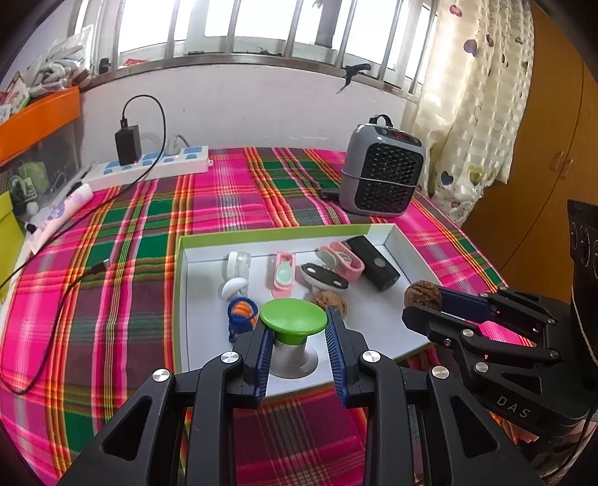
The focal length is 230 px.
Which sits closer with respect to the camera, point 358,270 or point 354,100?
point 358,270

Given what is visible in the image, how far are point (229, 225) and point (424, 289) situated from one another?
0.709ft

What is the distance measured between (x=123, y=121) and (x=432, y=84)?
767 millimetres

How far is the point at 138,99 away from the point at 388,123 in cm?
51.7

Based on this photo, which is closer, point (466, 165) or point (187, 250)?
point (187, 250)

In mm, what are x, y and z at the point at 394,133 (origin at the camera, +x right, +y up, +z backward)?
(123, 156, -249)

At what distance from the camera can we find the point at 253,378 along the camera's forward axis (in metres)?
0.070

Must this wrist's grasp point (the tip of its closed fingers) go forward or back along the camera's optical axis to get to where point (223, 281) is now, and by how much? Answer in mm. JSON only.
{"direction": "forward", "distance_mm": 75}

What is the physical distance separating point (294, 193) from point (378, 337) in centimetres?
23.8

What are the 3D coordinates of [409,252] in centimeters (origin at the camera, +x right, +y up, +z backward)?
(12.6, 0.2, -24.1)

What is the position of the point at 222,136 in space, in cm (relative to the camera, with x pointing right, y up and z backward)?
(-18.2, 28.2, -47.9)

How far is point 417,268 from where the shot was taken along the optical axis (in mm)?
232

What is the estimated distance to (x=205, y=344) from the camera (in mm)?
159

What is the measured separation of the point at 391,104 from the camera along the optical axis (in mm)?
542

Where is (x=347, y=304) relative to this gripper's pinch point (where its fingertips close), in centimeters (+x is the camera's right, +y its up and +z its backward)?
(4.6, -1.3, -8.0)

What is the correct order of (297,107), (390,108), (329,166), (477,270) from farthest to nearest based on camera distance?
1. (390,108)
2. (297,107)
3. (329,166)
4. (477,270)

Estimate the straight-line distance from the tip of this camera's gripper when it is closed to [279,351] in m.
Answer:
0.029

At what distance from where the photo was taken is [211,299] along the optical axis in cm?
19.0

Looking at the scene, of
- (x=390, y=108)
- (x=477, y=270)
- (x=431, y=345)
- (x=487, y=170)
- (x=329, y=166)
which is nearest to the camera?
(x=431, y=345)

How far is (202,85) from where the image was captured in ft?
1.233

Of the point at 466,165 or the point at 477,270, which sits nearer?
the point at 477,270

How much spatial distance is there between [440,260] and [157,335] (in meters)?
0.353

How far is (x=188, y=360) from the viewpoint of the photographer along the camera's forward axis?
146 millimetres

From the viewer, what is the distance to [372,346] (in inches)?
7.16

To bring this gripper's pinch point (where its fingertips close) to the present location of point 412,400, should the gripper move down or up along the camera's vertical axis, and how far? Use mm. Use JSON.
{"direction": "down", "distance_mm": 18}

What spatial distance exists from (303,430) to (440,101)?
0.811 m

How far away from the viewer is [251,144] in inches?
20.39
